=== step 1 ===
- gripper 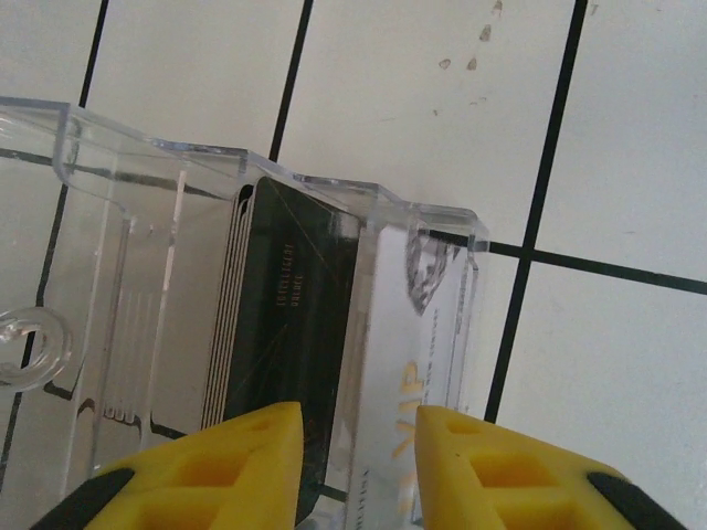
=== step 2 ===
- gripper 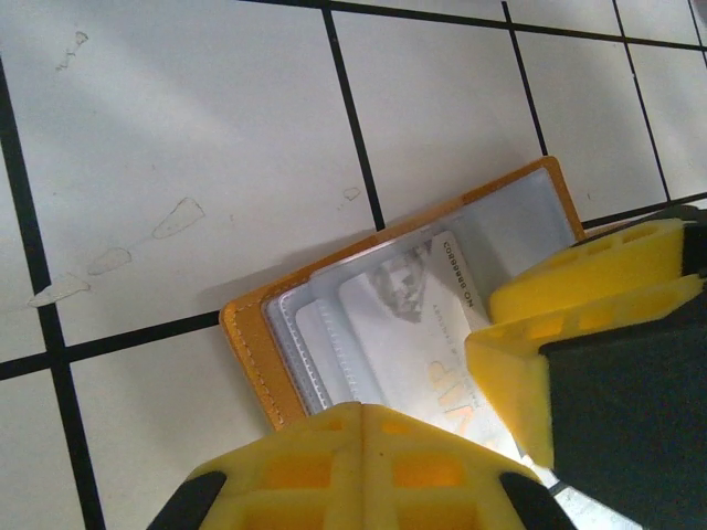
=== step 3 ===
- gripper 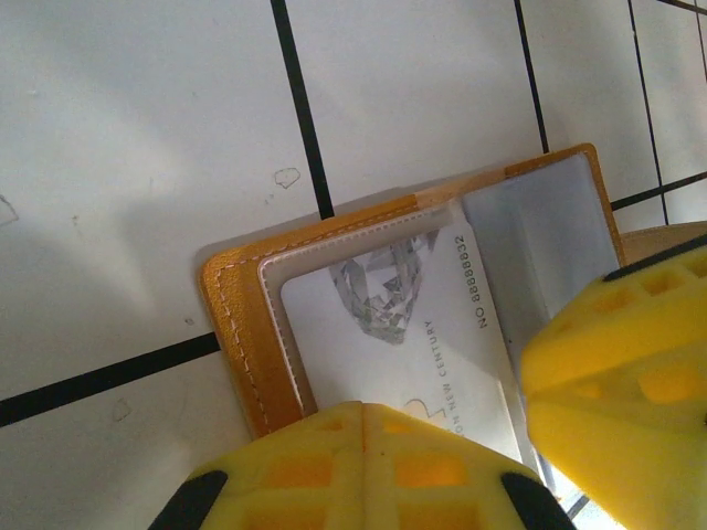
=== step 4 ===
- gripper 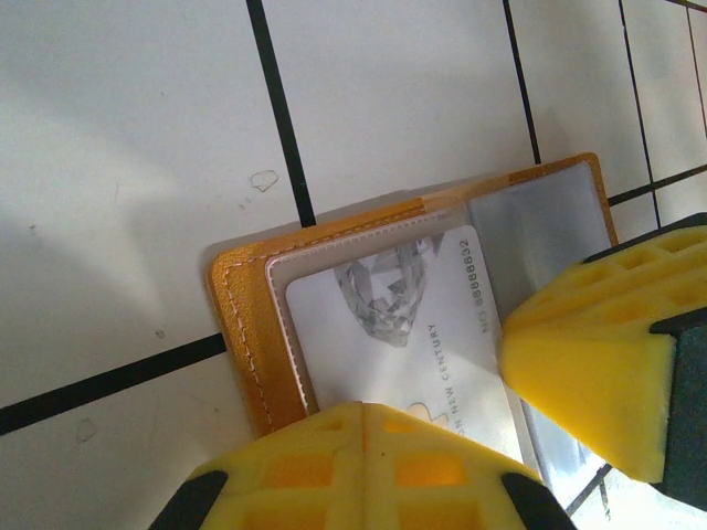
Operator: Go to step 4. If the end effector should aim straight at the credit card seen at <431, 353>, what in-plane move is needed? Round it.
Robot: right by 0.02 meters, up by 0.01 meters
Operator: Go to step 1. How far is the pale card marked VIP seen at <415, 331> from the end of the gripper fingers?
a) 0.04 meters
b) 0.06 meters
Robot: a
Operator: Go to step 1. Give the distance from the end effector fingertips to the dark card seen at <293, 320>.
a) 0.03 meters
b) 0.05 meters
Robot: a
